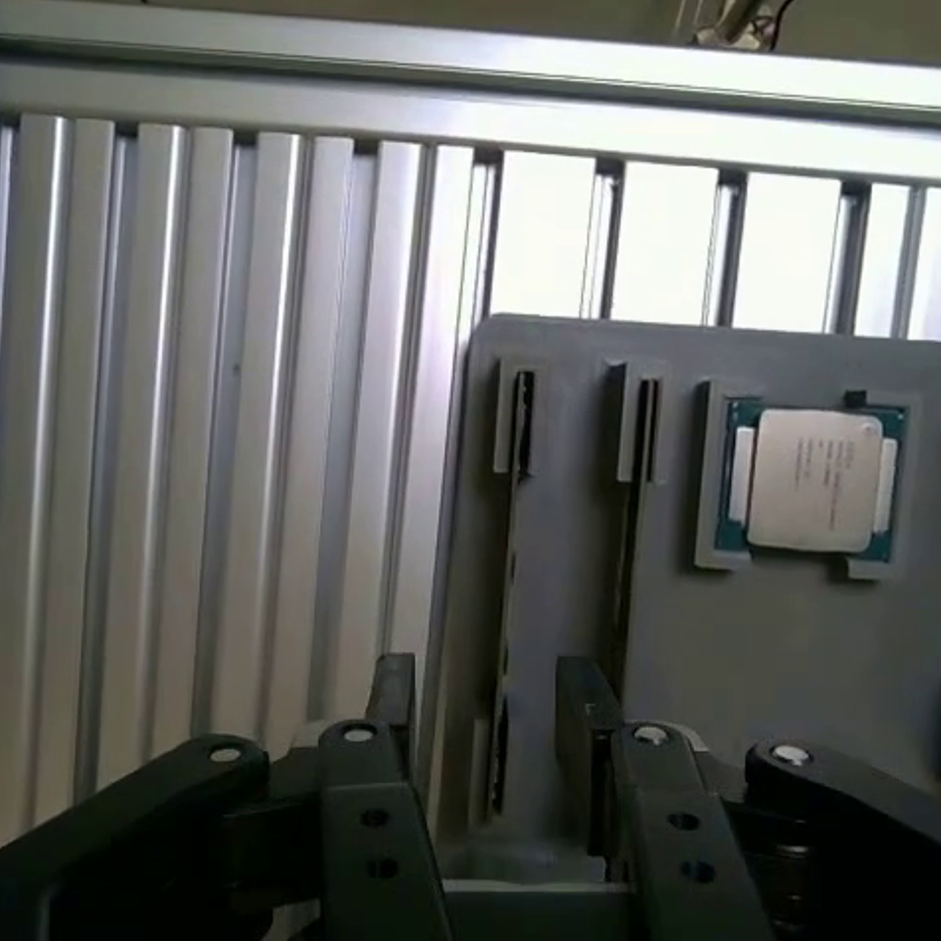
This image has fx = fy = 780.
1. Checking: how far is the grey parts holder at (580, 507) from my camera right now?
24.9 cm
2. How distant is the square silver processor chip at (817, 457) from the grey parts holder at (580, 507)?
7.2 cm
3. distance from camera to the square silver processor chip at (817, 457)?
23.1 cm
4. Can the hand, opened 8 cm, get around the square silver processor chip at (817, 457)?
yes
